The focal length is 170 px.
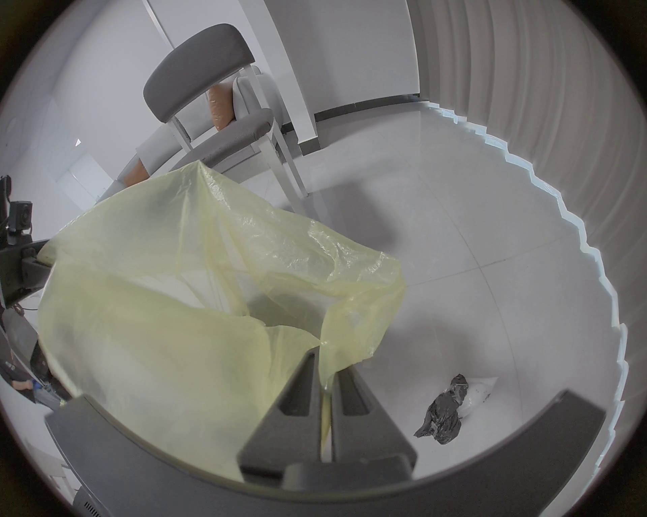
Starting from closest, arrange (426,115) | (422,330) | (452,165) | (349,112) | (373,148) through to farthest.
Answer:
1. (422,330)
2. (452,165)
3. (373,148)
4. (426,115)
5. (349,112)

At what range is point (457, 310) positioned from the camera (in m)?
0.394

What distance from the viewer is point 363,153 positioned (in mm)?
916

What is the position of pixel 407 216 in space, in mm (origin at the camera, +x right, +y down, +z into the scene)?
(309, -160, 599)

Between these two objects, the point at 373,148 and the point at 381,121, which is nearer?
the point at 373,148

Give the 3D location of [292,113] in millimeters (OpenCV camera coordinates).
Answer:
(-189, -888, 865)

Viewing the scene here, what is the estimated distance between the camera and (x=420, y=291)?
17.90 inches

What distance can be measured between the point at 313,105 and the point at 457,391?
2.070 metres

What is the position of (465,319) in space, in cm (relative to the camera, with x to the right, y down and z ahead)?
(38.0, 16.0, 37.6)

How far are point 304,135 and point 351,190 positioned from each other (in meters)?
0.600

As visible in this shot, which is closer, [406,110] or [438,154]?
[438,154]

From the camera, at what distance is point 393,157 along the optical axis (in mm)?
820

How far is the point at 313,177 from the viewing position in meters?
0.902

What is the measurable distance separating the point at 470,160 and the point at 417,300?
84.4cm

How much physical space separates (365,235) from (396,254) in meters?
0.134

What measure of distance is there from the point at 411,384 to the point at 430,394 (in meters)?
0.054

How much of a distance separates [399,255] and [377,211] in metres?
0.212

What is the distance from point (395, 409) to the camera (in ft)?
1.057

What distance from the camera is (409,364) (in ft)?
1.213

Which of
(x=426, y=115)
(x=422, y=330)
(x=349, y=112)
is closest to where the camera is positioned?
(x=422, y=330)

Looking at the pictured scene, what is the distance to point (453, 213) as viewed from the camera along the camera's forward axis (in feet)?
1.794

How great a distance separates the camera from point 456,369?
12.71 inches

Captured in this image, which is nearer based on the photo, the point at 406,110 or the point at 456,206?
the point at 456,206
